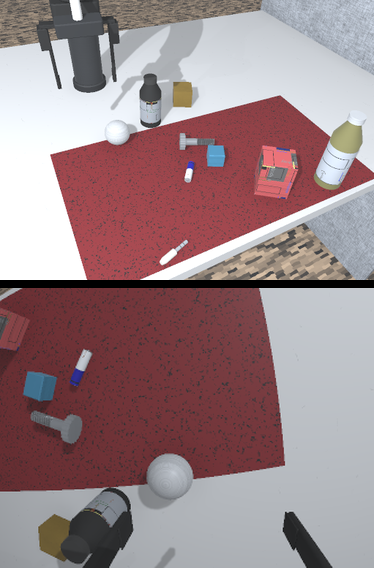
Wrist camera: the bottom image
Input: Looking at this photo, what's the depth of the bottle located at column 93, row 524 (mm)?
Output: approximately 244 millimeters
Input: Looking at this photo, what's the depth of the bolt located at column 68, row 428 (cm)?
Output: approximately 29.2 centimeters
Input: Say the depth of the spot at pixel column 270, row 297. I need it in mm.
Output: approximately 278 millimeters
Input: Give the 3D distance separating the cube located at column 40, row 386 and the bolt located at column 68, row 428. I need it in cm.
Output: approximately 7.4 centimeters
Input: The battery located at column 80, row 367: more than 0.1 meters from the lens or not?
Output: yes
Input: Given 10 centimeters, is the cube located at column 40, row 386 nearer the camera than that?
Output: no
